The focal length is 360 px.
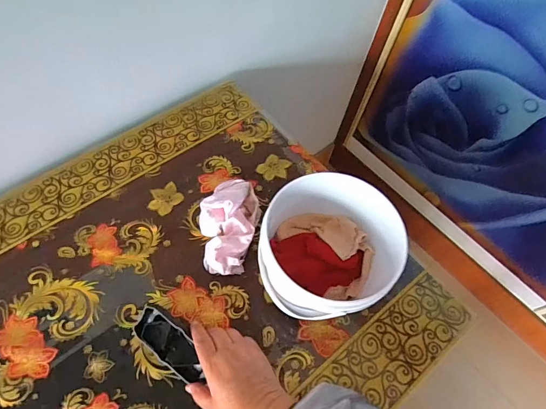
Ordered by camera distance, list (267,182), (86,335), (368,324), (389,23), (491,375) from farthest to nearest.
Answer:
(491,375), (389,23), (267,182), (368,324), (86,335)

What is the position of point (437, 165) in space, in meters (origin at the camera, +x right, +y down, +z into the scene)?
(0.527, -0.126, 1.186)

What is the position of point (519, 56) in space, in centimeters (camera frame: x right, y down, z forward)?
(57.0, -34.3, 86.5)

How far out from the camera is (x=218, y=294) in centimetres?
51.9

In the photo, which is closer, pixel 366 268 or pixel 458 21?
pixel 366 268

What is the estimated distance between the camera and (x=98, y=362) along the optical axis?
1.504ft

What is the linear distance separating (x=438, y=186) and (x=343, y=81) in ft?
1.55

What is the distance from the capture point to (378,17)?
100.7 cm

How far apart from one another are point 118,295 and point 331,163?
3.872 ft

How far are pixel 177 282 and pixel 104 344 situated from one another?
12.3 centimetres

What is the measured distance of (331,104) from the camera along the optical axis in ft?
4.21

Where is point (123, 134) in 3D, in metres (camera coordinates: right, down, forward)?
(-0.275, -0.130, 0.650)

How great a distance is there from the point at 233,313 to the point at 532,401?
1.24 meters

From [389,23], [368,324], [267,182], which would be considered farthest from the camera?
[389,23]

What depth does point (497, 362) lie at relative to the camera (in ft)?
4.16

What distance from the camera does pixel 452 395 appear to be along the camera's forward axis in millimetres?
1285

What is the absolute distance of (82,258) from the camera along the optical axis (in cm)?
52.3

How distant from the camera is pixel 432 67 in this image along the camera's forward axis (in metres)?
1.06

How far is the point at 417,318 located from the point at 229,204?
318 mm

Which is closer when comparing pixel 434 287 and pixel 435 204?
pixel 434 287

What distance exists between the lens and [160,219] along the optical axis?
56.8 centimetres

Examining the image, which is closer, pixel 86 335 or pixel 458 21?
pixel 86 335

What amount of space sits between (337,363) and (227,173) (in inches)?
13.49
